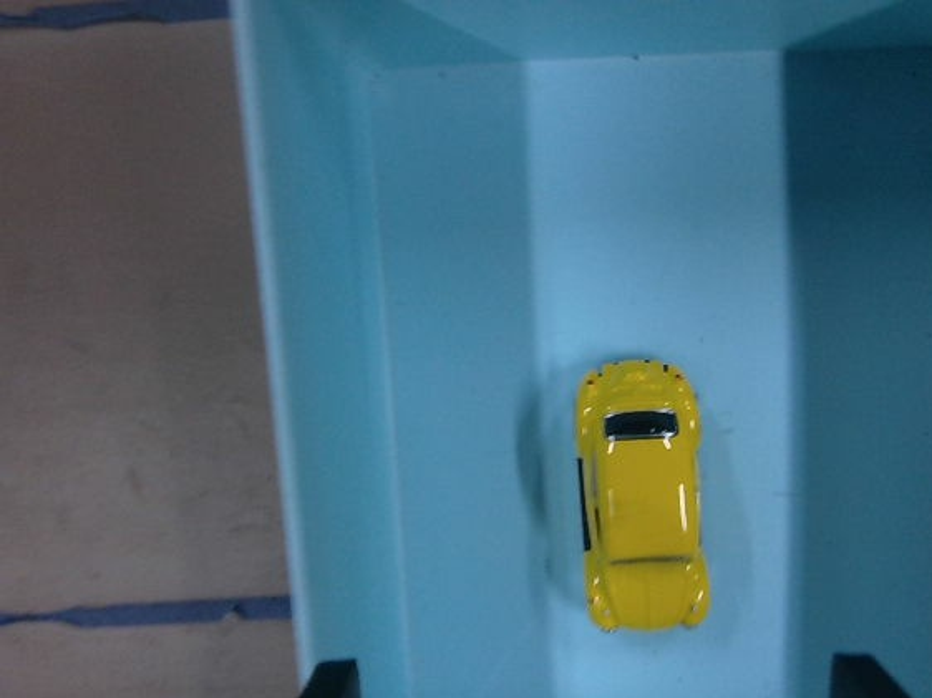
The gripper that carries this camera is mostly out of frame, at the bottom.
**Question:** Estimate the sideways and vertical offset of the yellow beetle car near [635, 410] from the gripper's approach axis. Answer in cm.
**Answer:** 2.3 right, 4.4 up

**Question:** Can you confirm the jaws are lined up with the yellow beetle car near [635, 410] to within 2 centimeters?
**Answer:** No

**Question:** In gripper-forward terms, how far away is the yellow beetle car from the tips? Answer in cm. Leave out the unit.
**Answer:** 11.0

